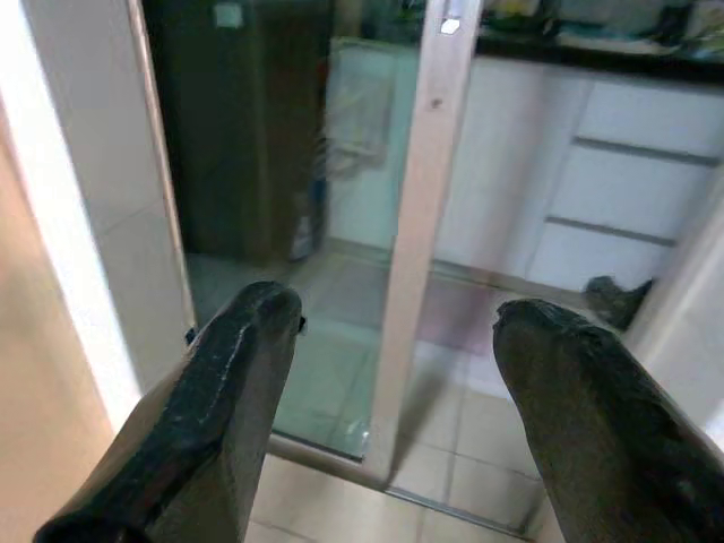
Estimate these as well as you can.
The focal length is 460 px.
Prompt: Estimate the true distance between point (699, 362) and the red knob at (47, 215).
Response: I don't see a red knob.

